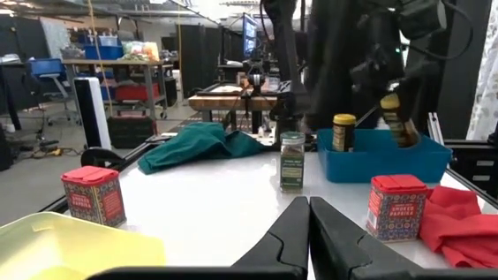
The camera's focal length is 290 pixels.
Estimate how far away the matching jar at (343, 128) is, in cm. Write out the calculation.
Real span: about 7.6 cm
Endpoints: (343, 151), (344, 114)
Span in pixels = sqrt((344 - 343)^2 + (151 - 114)^2) = 37 px
Distance = focal length * real span / span in pixels = 290 * 7.6 / 37 = 59.6 cm
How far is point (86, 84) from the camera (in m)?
2.21
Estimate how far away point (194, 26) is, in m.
4.43
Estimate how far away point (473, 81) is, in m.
3.17
